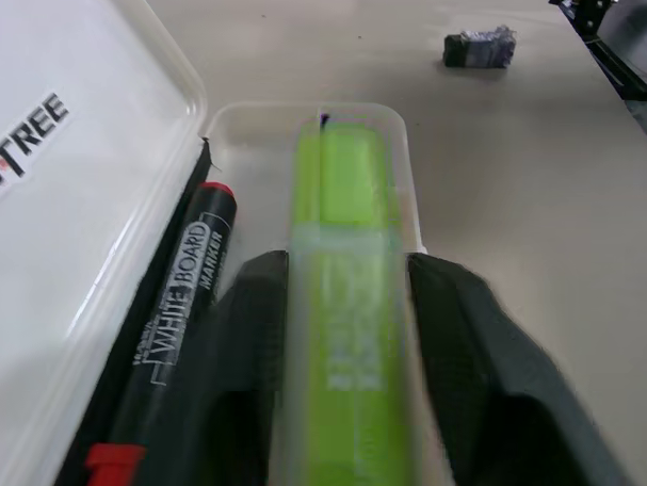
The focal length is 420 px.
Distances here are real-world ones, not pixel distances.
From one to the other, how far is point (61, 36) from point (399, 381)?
14.7 centimetres

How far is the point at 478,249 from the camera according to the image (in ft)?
0.522

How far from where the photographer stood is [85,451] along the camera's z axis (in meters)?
0.096

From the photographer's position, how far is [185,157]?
17.3cm

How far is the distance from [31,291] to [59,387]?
0.025 metres

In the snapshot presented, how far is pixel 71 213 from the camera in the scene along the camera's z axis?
121 millimetres

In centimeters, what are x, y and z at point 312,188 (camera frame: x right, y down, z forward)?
(-0.3, -1.5, 11.8)

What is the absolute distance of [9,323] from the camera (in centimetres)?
9.9

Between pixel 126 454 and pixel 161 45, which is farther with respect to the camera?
pixel 161 45

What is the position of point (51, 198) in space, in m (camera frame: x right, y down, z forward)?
(-0.077, -0.013, 0.117)

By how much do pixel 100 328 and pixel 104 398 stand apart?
21 millimetres

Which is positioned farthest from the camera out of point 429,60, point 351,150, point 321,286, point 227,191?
point 429,60

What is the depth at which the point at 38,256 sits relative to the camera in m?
0.109

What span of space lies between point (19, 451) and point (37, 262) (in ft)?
0.148

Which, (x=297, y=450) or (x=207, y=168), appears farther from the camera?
(x=207, y=168)

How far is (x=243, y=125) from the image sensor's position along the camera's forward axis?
20.6 cm

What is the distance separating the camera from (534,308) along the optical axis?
0.142 metres
